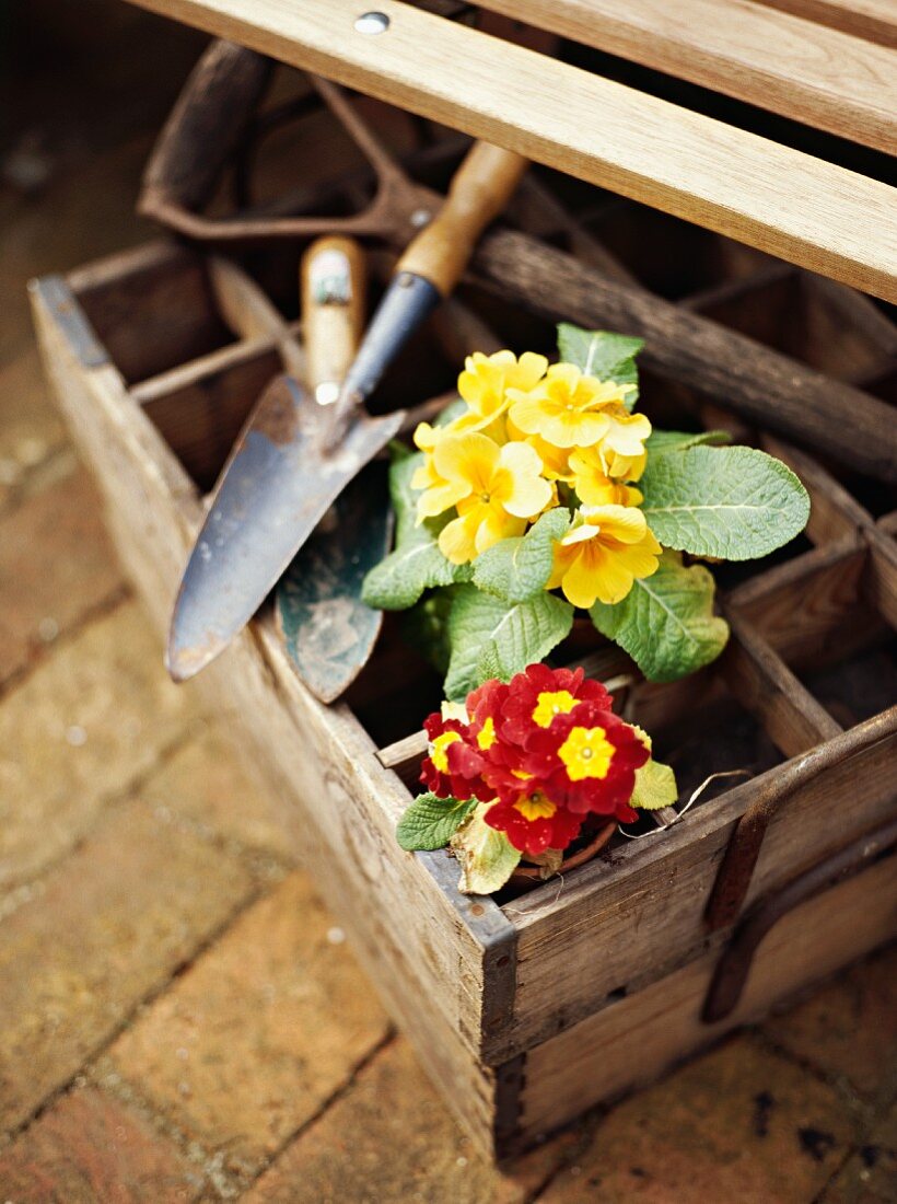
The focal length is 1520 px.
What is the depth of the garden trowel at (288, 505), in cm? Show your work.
Opposite edges: (389, 415), (180, 681)
Physical size ≈ 14.6 cm
Size in pixels = √((389 - 180)² + (681 - 415)²) = 338 px
Distance from the camera = focal length × physical size / size in pixels = 1520 × 14.6 / 338 = 65.7 cm
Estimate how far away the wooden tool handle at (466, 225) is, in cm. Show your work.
Opposite edges: (508, 149), (425, 281)
Physical size ≈ 7.1 cm
Size in pixels = √((508 - 425)² + (281 - 149)²) = 156 px
Distance from the camera = focal length × physical size / size in pixels = 1520 × 7.1 / 156 = 69.2 cm
